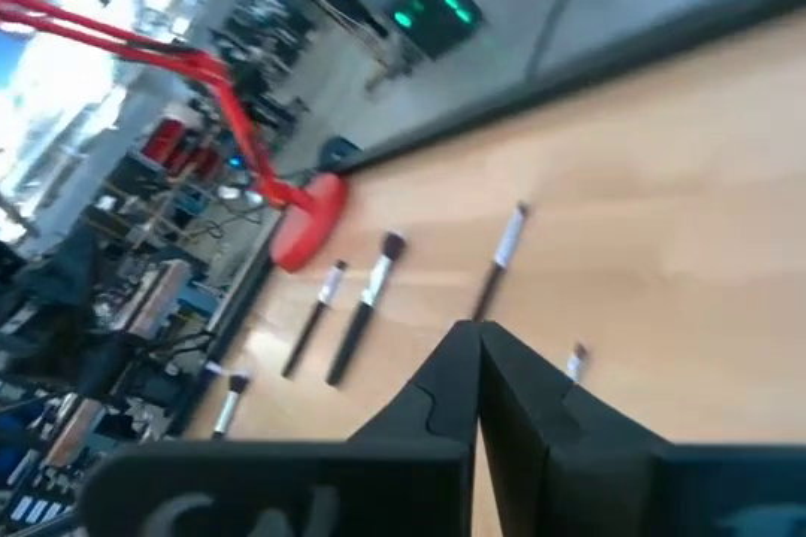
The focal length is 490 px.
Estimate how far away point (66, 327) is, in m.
0.52
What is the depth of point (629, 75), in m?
0.35
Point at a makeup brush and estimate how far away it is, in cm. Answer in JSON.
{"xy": [238, 379], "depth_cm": 58.3}
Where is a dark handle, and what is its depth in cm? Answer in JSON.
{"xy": [364, 312], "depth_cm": 44.0}
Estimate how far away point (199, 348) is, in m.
0.73
